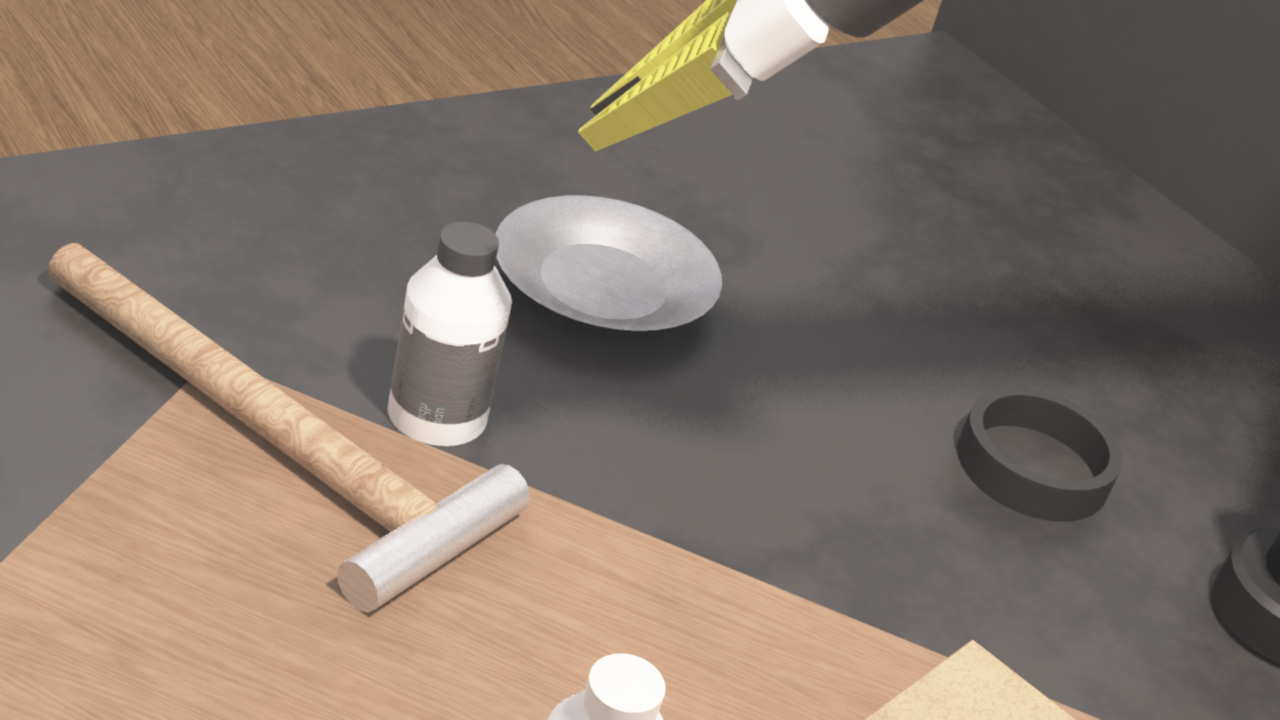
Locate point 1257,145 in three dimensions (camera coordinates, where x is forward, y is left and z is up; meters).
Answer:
(1.293, -0.440, 0.153)

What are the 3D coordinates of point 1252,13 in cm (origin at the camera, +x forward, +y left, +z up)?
(127.5, -43.1, 24.4)

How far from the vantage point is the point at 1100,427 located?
1065 mm

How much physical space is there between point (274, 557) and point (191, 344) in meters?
0.14

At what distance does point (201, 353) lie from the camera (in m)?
0.95

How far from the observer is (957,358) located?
3.724ft

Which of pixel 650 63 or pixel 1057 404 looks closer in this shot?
pixel 650 63

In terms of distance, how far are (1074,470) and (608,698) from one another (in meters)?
0.46

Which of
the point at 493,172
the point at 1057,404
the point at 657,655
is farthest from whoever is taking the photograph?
the point at 493,172

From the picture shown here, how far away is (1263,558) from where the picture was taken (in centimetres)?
97.9

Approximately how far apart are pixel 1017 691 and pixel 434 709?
27.0 cm

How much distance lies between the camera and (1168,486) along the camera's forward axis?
3.523ft

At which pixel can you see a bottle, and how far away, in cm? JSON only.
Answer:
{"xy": [451, 340], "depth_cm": 92.3}

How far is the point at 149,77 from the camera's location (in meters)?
2.74

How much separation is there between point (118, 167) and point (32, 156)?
5.1 centimetres

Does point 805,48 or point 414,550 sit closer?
point 805,48

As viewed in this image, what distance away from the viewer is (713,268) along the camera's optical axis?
1.12 m

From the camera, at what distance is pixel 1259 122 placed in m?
1.29
